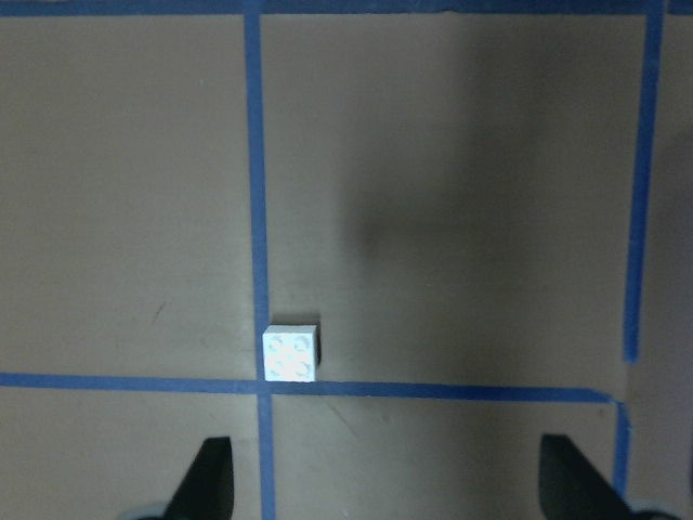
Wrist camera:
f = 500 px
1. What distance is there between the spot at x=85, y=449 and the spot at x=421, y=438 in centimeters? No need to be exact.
That's roughly 24 cm.
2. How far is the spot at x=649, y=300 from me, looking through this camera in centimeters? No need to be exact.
Its depth is about 32 cm.
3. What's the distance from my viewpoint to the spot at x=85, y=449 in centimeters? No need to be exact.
The camera is 36 cm from the spot at x=85, y=449.
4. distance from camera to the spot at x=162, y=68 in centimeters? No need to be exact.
I'd say 31 cm.
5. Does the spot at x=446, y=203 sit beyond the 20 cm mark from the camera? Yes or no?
yes
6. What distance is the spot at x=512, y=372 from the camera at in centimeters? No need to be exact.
Maybe 34 cm.
